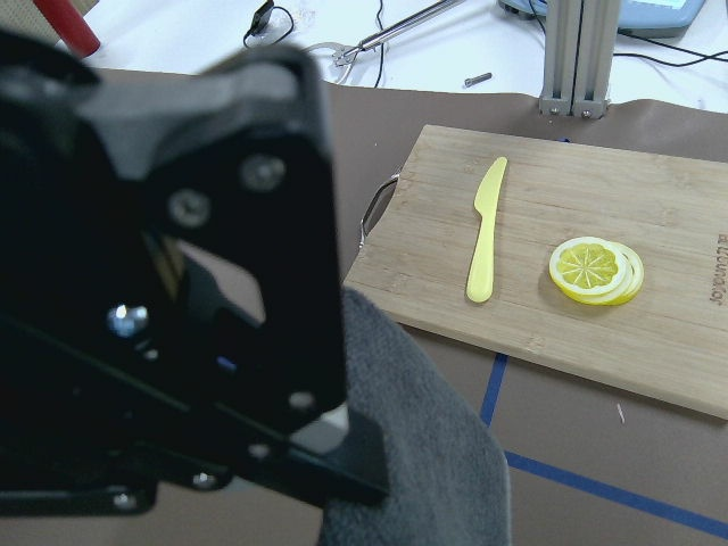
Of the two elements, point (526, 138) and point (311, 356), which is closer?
point (311, 356)

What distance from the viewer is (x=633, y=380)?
400 millimetres

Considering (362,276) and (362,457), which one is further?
(362,276)

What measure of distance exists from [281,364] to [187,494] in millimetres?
416

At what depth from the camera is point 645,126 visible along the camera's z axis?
0.54 metres

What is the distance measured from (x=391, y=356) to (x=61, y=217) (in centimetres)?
10.8

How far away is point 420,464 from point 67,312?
103mm

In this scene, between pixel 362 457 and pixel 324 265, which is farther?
pixel 362 457

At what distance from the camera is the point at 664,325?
1.362 feet

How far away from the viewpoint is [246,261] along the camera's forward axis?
0.08 meters

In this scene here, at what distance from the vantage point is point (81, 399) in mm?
97

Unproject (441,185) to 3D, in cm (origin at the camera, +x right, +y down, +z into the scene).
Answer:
(8.0, -8.9, 55.1)

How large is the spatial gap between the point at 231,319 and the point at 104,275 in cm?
2.9

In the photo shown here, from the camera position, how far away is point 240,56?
2.93 inches

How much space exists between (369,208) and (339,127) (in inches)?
5.72

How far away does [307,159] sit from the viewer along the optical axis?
6.7cm

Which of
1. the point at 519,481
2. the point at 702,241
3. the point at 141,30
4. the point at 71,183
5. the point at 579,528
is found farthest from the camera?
the point at 141,30

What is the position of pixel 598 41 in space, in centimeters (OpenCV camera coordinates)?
(22.1, -21.7, 49.6)

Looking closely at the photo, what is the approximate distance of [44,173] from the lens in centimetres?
7.1

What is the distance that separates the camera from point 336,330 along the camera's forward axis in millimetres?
90

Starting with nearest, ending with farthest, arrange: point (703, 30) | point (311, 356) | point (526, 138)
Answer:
point (311, 356), point (526, 138), point (703, 30)

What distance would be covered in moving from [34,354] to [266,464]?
52 millimetres

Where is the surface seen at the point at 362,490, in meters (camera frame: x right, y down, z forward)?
(-0.001, 0.053, 0.126)
